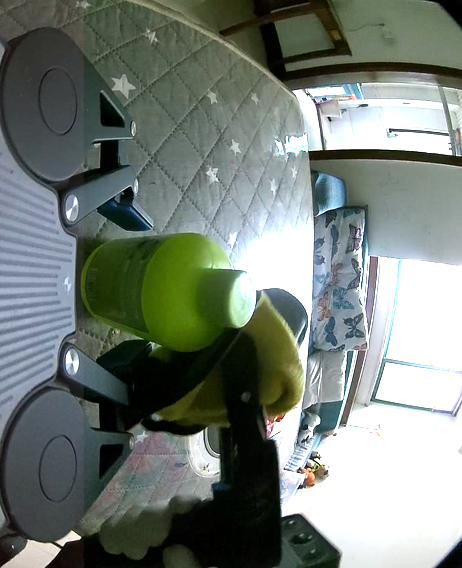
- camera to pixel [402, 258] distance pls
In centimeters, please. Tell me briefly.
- Pixel [402, 258] is at a depth of 161 centimeters.
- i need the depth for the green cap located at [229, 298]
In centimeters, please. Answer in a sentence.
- From where the picture was taken, the green cap located at [229, 298] is about 11 centimeters away.
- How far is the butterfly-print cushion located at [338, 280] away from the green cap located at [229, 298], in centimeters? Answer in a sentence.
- The butterfly-print cushion located at [338, 280] and the green cap located at [229, 298] are 183 centimeters apart.
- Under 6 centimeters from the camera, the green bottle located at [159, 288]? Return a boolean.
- false
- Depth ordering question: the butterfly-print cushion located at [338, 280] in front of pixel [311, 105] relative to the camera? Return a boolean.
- true
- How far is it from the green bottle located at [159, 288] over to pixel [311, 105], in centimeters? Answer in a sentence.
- Taking depth into account, the green bottle located at [159, 288] and pixel [311, 105] are 360 centimeters apart.
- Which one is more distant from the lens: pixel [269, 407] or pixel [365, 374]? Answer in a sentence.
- Of the pair pixel [269, 407] and pixel [365, 374], the one farther out is pixel [365, 374].
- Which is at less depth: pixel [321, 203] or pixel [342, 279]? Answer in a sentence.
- Between pixel [321, 203] and pixel [342, 279], the one closer to the camera is pixel [321, 203].
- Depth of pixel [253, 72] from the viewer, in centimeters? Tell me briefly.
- In camera coordinates, pixel [253, 72] has a depth of 32 centimeters.
